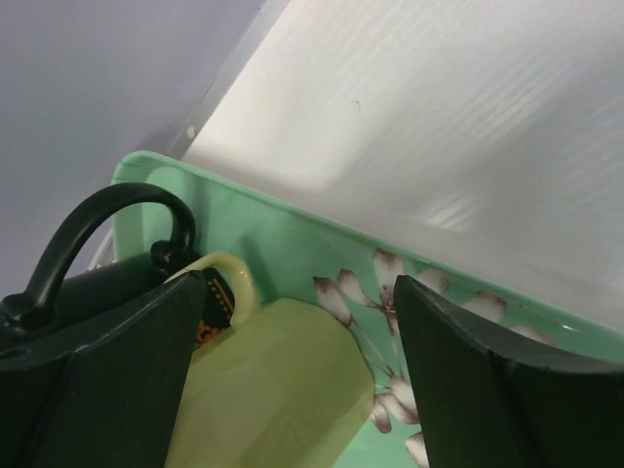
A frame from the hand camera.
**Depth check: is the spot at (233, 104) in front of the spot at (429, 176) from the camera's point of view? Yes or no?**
no

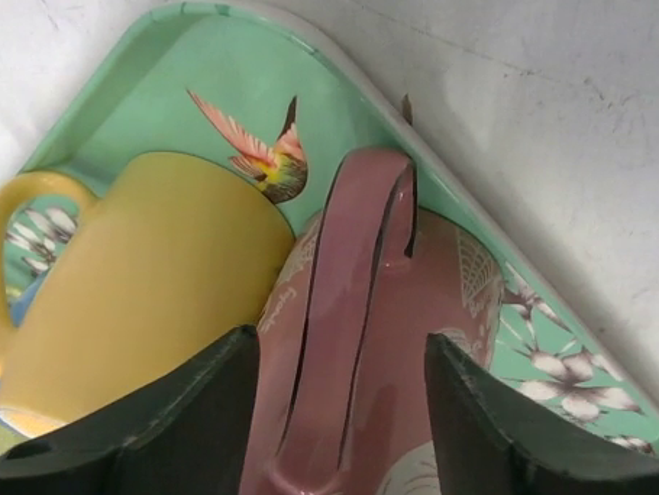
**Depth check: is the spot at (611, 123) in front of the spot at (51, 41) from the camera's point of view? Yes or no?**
yes

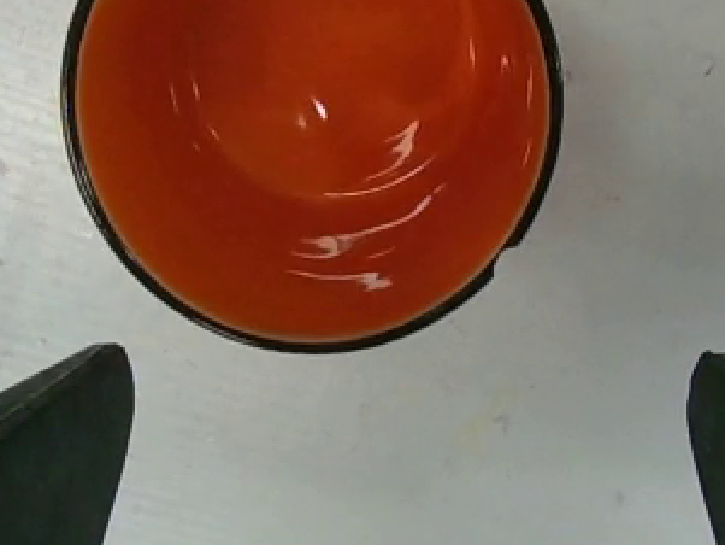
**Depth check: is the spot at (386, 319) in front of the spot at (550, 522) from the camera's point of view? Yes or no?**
yes

